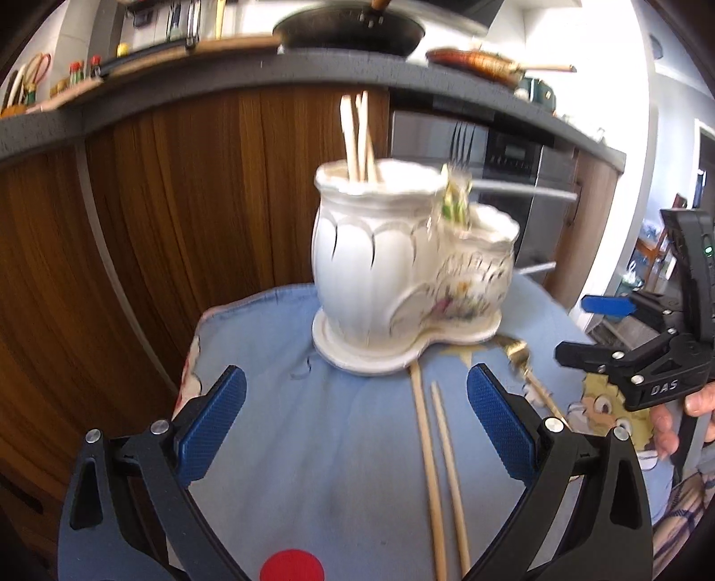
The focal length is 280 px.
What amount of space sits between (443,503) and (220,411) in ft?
0.474

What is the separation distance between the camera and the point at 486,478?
0.140 metres

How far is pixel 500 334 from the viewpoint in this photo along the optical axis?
25.5 centimetres

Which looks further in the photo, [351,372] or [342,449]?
[351,372]

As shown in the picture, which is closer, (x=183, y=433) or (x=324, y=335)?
(x=183, y=433)

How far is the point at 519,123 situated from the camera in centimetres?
44.6

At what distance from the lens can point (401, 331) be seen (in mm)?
190

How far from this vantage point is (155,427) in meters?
0.060

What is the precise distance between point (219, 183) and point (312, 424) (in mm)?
323

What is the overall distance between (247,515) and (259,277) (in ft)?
1.185

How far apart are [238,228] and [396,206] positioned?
304mm

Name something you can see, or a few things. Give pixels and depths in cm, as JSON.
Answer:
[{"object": "blue cloth", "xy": [313, 447], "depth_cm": 16.2}]

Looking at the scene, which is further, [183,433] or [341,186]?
[341,186]

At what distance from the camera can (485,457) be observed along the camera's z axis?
154mm

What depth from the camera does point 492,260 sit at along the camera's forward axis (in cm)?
18.5

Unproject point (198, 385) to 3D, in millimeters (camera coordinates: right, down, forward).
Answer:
(-127, 75, 190)

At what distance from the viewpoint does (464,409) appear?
19.0 cm

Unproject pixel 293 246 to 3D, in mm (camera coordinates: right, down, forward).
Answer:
(-94, -73, 418)
